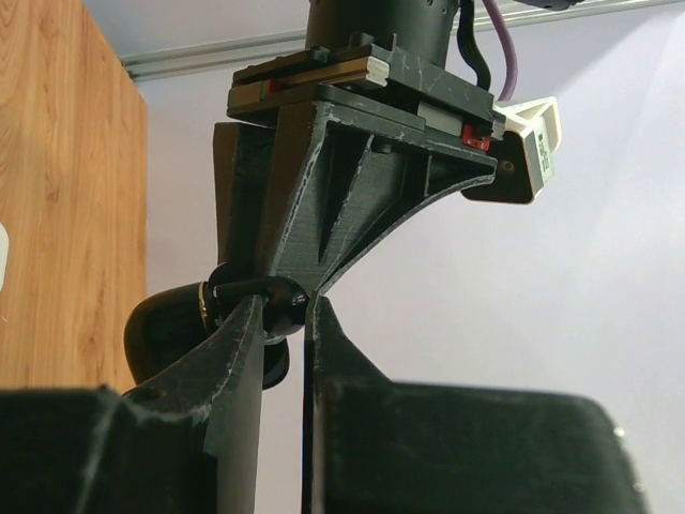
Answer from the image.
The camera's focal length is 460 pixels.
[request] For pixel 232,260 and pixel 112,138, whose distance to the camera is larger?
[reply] pixel 112,138
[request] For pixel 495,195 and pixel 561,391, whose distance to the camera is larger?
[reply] pixel 561,391
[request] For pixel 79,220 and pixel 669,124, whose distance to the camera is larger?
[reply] pixel 669,124
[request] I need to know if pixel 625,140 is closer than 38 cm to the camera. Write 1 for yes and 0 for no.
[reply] 0
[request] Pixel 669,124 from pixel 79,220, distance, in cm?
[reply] 84.0
